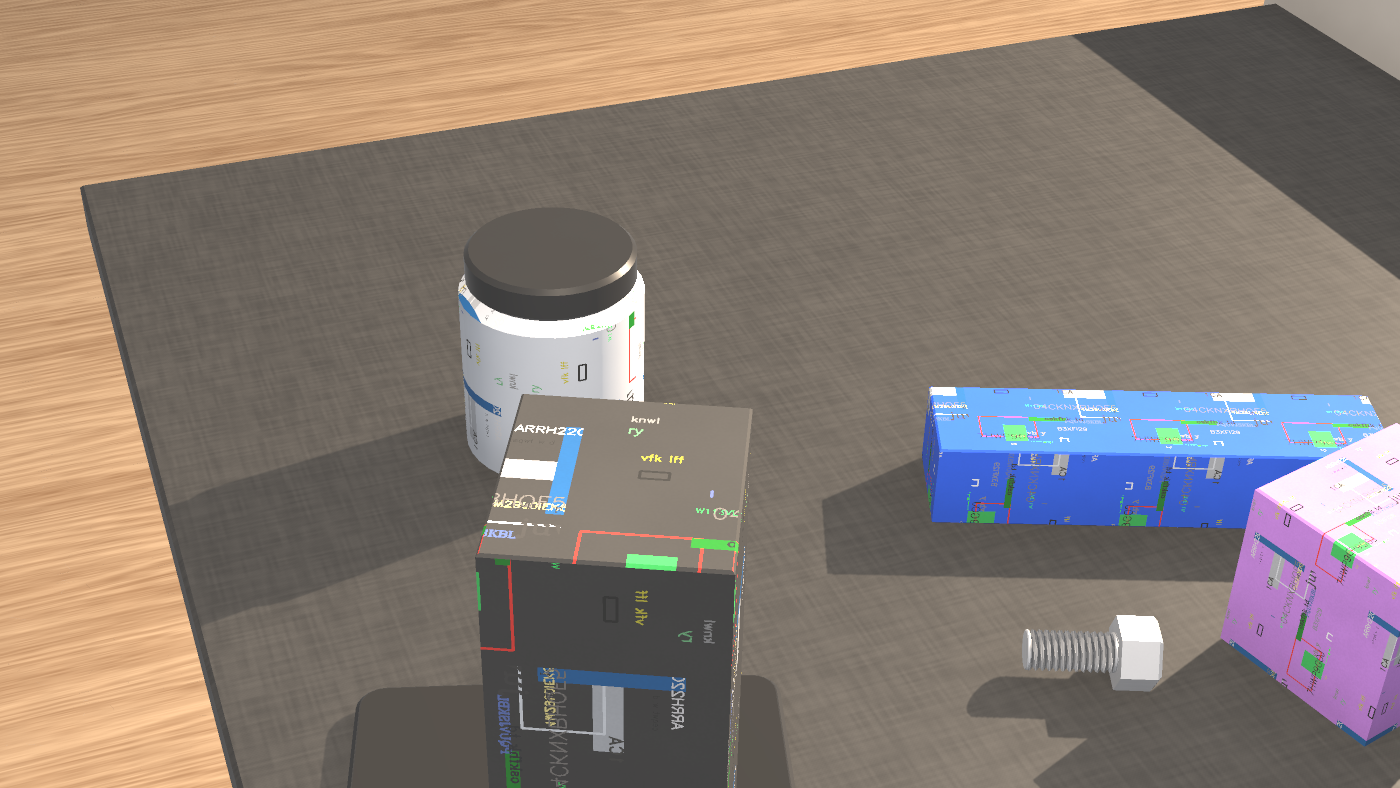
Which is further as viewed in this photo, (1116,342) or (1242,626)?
(1116,342)

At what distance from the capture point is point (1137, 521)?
2.612ft

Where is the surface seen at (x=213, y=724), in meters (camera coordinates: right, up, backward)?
(-0.405, -0.275, -1.571)

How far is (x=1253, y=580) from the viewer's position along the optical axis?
2.344ft

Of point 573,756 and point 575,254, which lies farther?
point 575,254

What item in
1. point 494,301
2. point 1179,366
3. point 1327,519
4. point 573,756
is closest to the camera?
point 573,756

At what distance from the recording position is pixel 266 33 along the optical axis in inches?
107.39

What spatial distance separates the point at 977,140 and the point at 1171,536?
36.8 centimetres

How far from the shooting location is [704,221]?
3.311ft

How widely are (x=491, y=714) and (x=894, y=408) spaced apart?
403 millimetres

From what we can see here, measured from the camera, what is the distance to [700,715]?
0.493 metres

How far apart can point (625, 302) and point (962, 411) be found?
5.91 inches

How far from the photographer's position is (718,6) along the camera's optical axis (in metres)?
2.843

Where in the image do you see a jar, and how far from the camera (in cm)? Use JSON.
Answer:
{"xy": [547, 318], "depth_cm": 76.2}

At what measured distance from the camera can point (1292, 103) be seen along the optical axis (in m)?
1.145

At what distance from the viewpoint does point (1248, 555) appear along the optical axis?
71.3cm

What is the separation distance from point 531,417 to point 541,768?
3.74 inches

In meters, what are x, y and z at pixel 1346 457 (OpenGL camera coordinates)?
(0.245, -0.024, -0.716)
